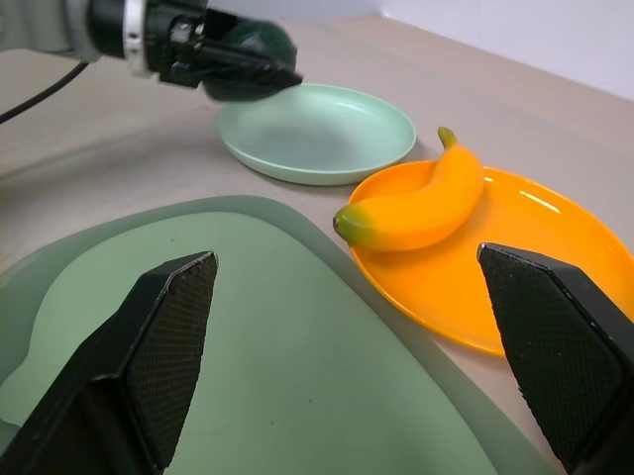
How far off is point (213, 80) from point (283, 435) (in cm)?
21.5

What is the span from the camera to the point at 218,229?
272mm

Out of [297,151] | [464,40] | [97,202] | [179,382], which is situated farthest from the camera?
[464,40]

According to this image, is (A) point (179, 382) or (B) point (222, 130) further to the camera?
(B) point (222, 130)

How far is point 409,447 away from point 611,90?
66.1 cm

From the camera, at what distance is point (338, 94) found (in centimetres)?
44.2

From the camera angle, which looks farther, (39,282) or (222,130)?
(222,130)

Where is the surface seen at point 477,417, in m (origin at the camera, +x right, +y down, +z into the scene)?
(0.079, 0.086, 0.185)

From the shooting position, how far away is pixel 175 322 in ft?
0.244

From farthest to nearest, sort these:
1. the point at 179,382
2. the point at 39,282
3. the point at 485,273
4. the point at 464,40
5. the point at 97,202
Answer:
the point at 464,40, the point at 97,202, the point at 39,282, the point at 485,273, the point at 179,382

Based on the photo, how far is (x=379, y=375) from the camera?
0.651 feet

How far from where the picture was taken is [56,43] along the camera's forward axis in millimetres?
238

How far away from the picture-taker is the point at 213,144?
36.3cm

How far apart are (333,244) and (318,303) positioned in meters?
0.052

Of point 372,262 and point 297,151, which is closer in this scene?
point 372,262

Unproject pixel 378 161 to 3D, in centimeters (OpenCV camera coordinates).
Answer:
(6.0, -6.7, 34.9)

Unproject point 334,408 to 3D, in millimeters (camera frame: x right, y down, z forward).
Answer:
(11, 81, 185)

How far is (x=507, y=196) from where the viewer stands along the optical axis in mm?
317

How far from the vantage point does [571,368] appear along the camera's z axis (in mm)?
67

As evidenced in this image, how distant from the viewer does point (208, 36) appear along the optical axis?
25.1 centimetres

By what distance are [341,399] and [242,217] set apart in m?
0.148

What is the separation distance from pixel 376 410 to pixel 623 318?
0.140 metres

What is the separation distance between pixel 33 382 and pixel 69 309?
4.2cm
